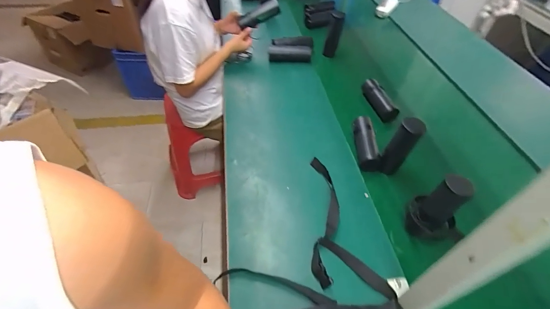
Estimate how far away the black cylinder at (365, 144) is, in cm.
76.8
